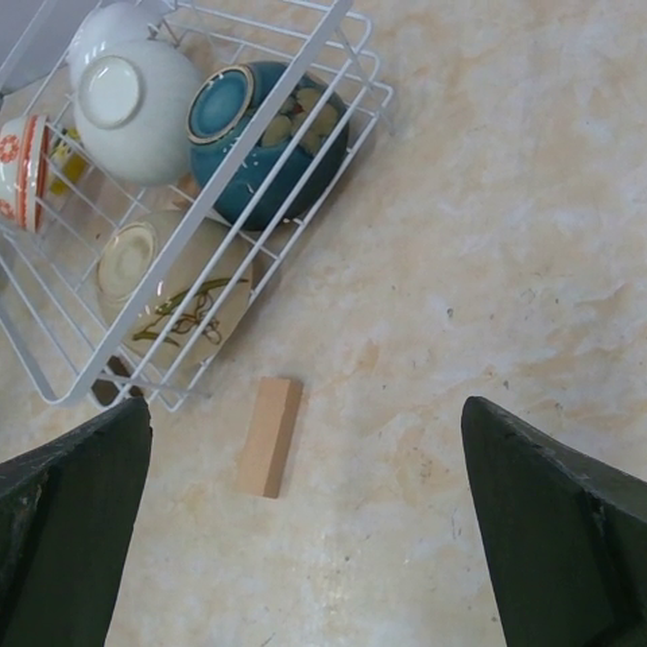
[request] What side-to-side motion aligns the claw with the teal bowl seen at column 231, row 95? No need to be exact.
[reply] Best guess: 5 centimetres to the left.
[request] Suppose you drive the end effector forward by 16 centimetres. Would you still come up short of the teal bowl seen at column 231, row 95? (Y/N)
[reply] Y
